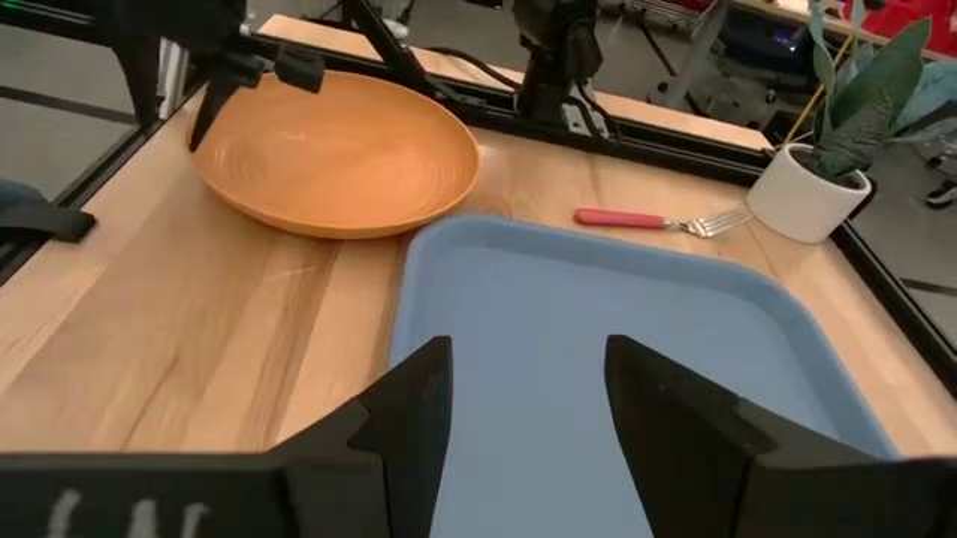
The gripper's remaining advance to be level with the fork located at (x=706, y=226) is thirty-eight centimetres.
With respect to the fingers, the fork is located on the right.
